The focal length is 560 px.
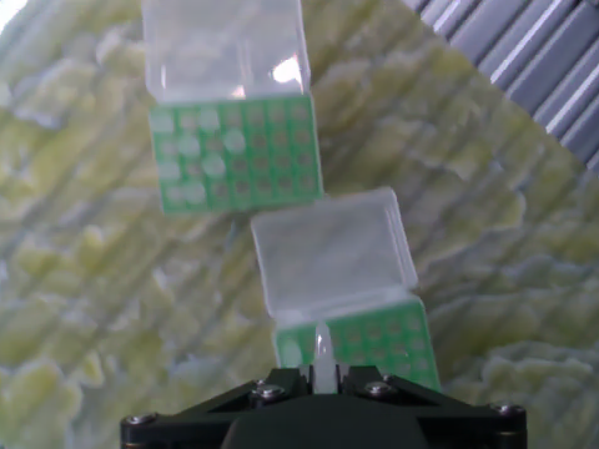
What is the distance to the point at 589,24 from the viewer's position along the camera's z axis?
0.567 metres

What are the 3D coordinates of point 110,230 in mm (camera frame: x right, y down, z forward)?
(-186, 5, 571)

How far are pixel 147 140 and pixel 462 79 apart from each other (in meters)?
0.320

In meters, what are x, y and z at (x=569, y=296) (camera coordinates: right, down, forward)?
(0.289, 0.077, 0.590)

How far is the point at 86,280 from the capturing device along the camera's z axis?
0.575 metres

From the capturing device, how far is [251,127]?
42.9cm

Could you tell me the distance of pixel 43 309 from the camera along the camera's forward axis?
577 mm

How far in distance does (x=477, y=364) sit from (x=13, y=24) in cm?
57.2

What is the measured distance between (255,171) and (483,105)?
272 millimetres

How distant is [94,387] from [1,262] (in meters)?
0.152

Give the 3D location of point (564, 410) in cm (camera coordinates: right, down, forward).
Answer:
(28.9, 20.3, 60.2)

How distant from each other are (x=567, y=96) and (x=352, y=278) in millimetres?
294

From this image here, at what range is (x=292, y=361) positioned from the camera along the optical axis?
0.449 metres

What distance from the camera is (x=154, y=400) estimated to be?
1.934ft

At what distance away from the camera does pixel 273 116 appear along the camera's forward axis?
430 mm

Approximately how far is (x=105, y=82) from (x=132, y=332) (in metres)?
0.247

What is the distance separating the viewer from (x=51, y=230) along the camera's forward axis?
1.867ft

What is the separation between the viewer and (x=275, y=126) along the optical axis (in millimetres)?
431
